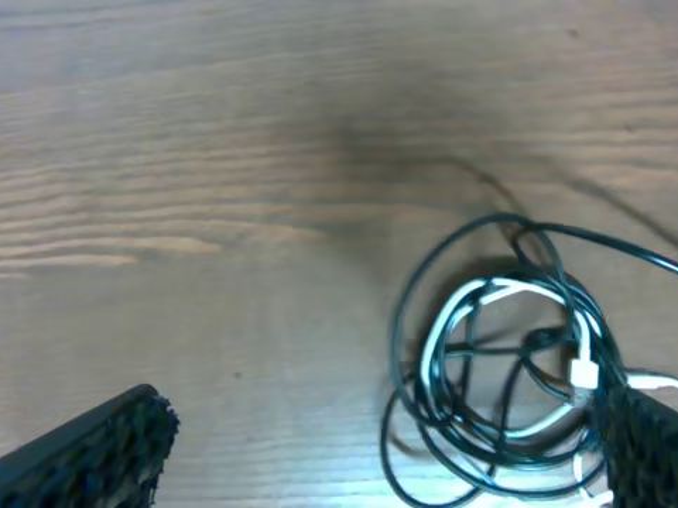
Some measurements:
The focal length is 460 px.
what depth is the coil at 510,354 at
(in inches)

~11.0 inches.

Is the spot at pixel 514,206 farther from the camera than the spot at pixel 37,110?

Nope.

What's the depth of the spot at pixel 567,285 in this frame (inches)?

~10.3 inches.

